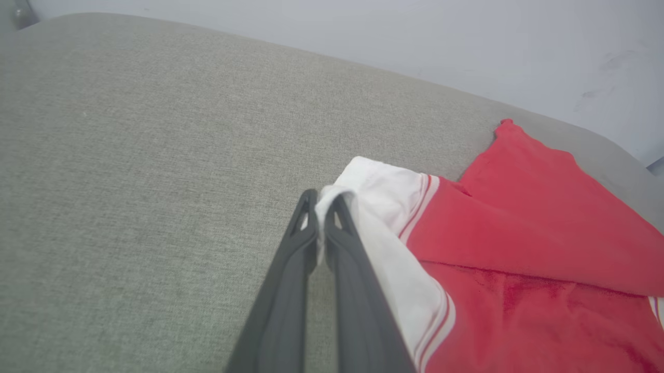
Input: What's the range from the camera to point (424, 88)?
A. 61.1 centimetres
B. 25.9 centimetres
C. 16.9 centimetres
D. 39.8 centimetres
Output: D. 39.8 centimetres
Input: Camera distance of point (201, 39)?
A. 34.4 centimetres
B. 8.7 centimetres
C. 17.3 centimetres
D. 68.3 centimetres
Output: A. 34.4 centimetres
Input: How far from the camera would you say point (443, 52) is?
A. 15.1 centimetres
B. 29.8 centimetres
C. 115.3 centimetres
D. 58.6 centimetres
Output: D. 58.6 centimetres
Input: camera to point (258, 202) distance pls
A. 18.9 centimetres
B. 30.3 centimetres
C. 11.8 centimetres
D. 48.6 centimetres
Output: A. 18.9 centimetres
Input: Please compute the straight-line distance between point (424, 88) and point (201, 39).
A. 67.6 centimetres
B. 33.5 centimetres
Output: B. 33.5 centimetres
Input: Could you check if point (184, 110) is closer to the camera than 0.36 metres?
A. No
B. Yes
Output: B. Yes
